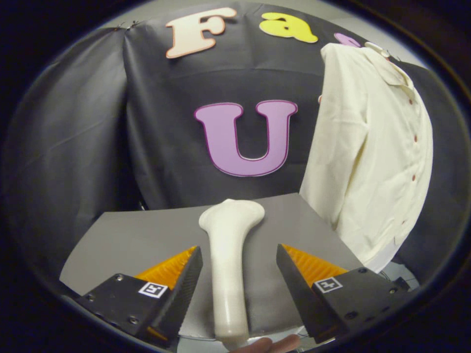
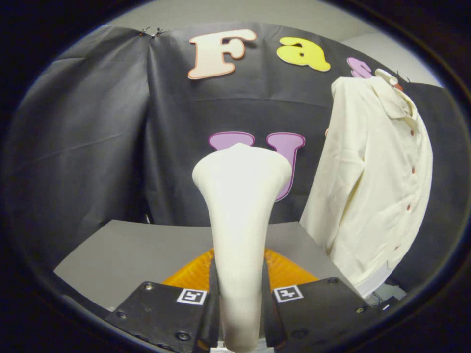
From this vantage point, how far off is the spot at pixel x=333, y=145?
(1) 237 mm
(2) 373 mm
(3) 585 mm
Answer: (1) 237 mm
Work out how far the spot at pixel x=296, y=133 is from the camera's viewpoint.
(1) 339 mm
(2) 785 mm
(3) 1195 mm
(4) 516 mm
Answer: (4) 516 mm
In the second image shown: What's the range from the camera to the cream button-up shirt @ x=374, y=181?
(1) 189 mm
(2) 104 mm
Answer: (1) 189 mm
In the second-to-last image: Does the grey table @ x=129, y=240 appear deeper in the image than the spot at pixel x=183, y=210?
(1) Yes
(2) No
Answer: (2) No
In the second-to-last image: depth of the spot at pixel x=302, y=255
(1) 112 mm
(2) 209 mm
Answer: (1) 112 mm
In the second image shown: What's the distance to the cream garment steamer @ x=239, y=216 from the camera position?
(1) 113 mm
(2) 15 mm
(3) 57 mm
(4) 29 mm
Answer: (1) 113 mm
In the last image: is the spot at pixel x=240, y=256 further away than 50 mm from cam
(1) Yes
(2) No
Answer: (1) Yes
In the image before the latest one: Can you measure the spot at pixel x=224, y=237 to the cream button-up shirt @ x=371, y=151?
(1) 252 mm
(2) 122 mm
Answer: (1) 252 mm
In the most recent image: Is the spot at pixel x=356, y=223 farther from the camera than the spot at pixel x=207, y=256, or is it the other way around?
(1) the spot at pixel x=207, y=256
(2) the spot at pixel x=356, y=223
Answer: (2) the spot at pixel x=356, y=223
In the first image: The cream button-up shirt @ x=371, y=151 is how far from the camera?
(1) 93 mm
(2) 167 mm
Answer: (2) 167 mm
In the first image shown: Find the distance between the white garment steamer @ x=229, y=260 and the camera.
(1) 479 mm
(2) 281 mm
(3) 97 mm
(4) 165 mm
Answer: (4) 165 mm
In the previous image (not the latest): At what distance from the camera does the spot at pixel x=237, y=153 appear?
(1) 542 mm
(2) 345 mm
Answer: (1) 542 mm
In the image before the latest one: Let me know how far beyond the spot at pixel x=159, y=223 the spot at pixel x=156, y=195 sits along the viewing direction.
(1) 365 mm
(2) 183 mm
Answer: (2) 183 mm
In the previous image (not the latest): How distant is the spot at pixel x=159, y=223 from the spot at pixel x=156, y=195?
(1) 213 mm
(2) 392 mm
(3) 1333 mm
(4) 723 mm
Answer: (1) 213 mm
